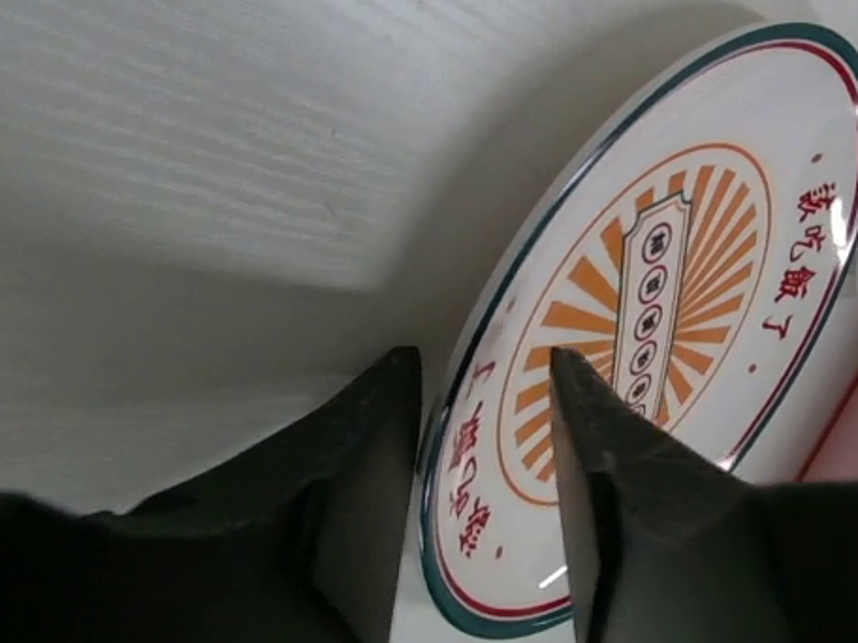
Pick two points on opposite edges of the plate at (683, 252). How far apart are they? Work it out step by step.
True span: about 16.9 cm
Edges: (458, 627), (827, 28)
Apparent span = sqrt((827 - 458)^2 + (627 - 28)^2) = 704 px
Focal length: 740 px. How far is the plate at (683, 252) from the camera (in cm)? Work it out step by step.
Depth = focal length * true span / apparent span = 740 * 16.9 / 704 = 17.8 cm
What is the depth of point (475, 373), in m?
0.15
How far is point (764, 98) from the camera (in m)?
0.17
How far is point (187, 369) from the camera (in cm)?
11.2
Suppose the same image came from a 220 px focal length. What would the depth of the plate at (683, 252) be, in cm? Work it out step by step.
Depth = focal length * true span / apparent span = 220 * 16.9 / 704 = 5.3 cm
